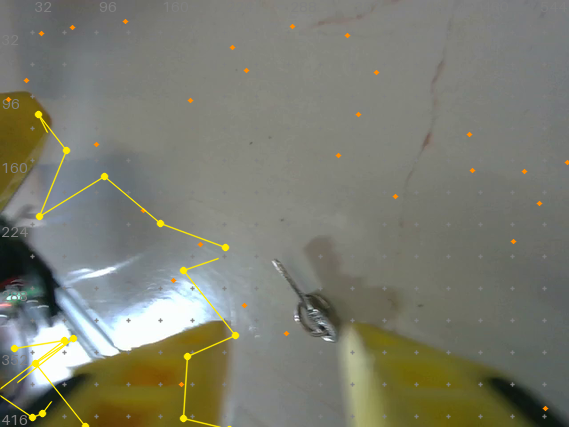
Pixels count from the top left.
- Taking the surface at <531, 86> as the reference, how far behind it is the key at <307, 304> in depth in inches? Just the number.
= 2.1
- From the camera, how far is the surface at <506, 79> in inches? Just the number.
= 2.8
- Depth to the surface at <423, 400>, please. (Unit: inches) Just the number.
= 2.3
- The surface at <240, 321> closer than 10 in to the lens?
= Yes
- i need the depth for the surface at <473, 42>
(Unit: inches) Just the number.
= 2.9
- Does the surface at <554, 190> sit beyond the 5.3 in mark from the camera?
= No
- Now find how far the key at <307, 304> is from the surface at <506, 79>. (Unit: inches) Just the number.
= 3.5
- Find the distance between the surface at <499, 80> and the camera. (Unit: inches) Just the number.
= 2.9
